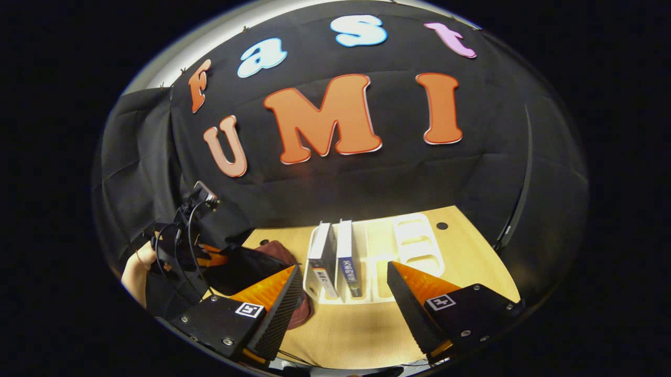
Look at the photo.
foreground pick, the blue-spined book at (x=346, y=259) vs the white bookshelf at (x=414, y=238): the blue-spined book
camera-to-point (x=315, y=153) distance: 23.1 in
far object point (x=380, y=282) vs point (x=345, y=252): point (x=380, y=282)
more distant: point (x=386, y=253) or point (x=310, y=85): point (x=386, y=253)
point (x=229, y=220) depth: 33.5 in
point (x=281, y=126) depth (from camera): 21.0 in
